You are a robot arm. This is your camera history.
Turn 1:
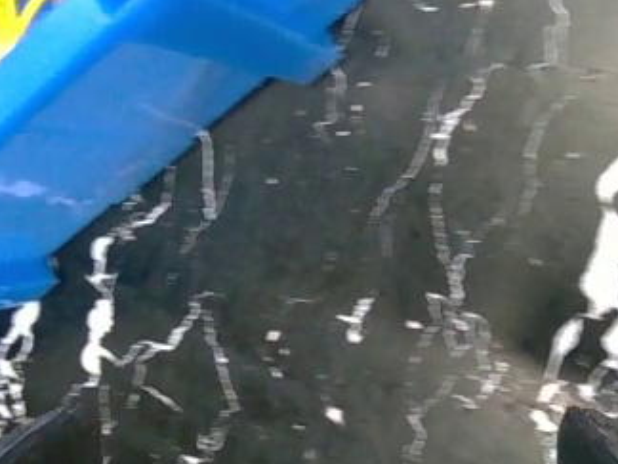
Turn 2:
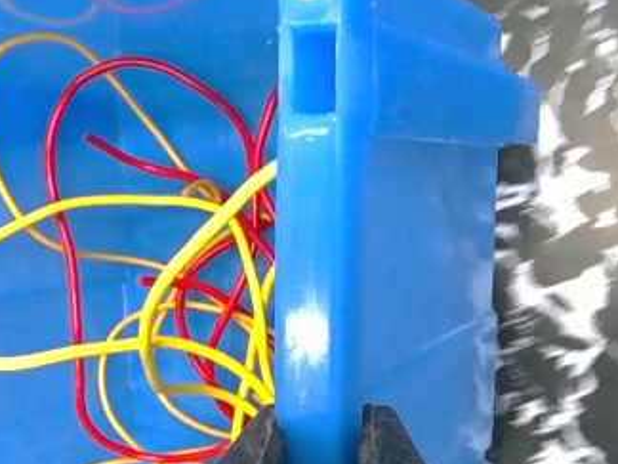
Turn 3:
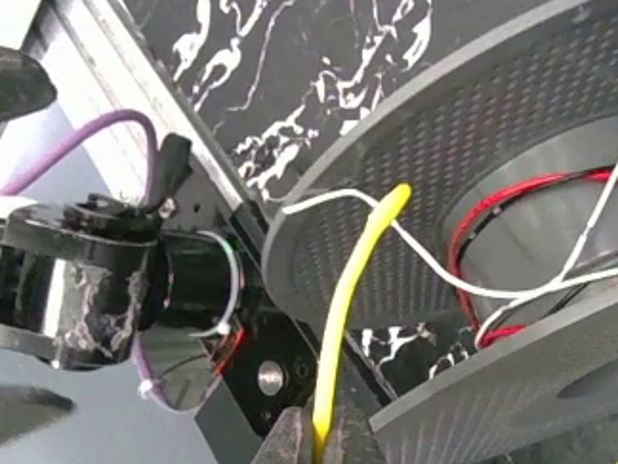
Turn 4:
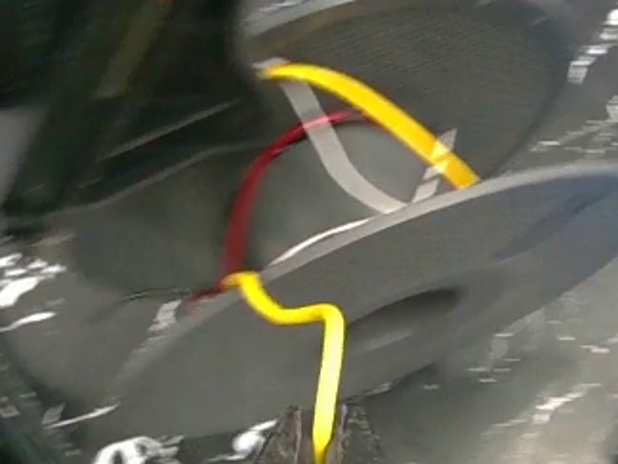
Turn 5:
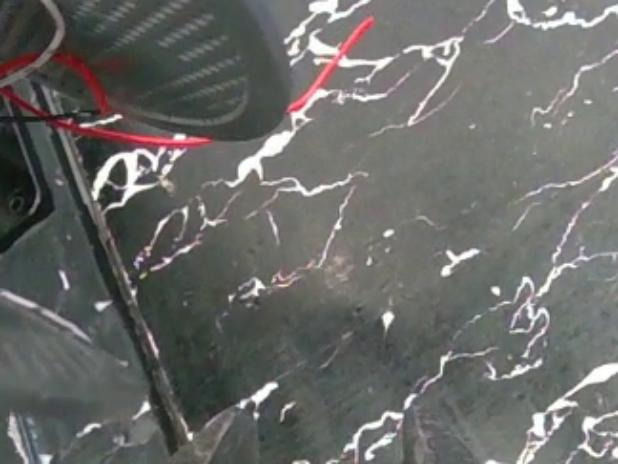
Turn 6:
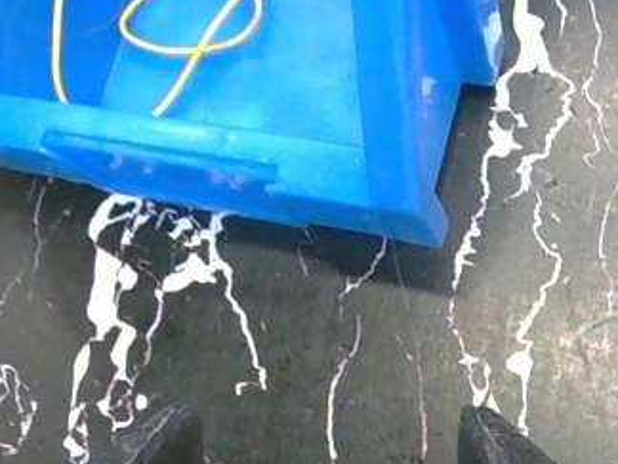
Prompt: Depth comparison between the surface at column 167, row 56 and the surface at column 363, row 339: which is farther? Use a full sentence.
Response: Of the two, the surface at column 167, row 56 and the surface at column 363, row 339, the farther is the surface at column 167, row 56.

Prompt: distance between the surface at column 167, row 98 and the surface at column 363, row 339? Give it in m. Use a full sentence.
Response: The distance of the surface at column 167, row 98 from the surface at column 363, row 339 is about 0.106 metres.

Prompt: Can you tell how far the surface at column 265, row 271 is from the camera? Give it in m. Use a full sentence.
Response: The distance between the lens and the surface at column 265, row 271 is 0.270 metres.

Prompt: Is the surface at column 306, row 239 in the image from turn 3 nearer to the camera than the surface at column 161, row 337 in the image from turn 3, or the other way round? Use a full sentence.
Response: In the comparison between the surface at column 161, row 337 in the image from turn 3 and the surface at column 306, row 239 in the image from turn 3, the closer to the camera is the surface at column 306, row 239 in the image from turn 3.

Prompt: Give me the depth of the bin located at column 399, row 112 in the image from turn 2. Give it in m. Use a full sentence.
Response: Relative to the camera, the bin located at column 399, row 112 in the image from turn 2 sits at a depth of 0.140 metres.

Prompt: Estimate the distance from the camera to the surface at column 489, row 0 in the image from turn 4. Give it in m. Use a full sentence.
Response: Measured from the camera, the surface at column 489, row 0 in the image from turn 4 is 0.250 metres away.

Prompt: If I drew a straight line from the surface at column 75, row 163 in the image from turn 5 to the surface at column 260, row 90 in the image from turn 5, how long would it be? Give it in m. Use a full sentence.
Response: Between the surface at column 75, row 163 in the image from turn 5 and the surface at column 260, row 90 in the image from turn 5, the distance is 0.282 metres.

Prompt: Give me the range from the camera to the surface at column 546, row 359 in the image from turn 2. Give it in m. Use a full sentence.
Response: The distance between the camera and the surface at column 546, row 359 in the image from turn 2 comes out to 0.250 metres.

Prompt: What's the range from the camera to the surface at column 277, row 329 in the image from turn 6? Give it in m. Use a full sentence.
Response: The distance between the lens and the surface at column 277, row 329 in the image from turn 6 is 0.263 metres.

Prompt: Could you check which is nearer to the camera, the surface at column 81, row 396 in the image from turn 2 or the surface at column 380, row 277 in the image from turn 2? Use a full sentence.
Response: Of the two, the surface at column 81, row 396 in the image from turn 2 and the surface at column 380, row 277 in the image from turn 2, the one nearest the camera is the surface at column 380, row 277 in the image from turn 2.

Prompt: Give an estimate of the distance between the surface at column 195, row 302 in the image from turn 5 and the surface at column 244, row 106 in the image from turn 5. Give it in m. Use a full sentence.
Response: Measured in 3D, the distance from the surface at column 195, row 302 in the image from turn 5 to the surface at column 244, row 106 in the image from turn 5 is 0.200 metres.

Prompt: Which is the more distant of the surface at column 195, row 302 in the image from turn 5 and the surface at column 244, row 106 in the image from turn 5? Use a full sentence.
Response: Between the surface at column 244, row 106 in the image from turn 5 and the surface at column 195, row 302 in the image from turn 5, the one that lies farther from the camera is the surface at column 195, row 302 in the image from turn 5.

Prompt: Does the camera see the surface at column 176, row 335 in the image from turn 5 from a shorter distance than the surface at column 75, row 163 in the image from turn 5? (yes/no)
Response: yes

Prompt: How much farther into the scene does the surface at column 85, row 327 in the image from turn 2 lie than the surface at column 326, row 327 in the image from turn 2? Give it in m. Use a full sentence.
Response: The depth gap between the surface at column 326, row 327 in the image from turn 2 and the farther surface at column 85, row 327 in the image from turn 2 is 0.140 metres.

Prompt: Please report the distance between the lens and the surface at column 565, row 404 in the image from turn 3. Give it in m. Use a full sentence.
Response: The depth of the surface at column 565, row 404 in the image from turn 3 is 0.249 metres.

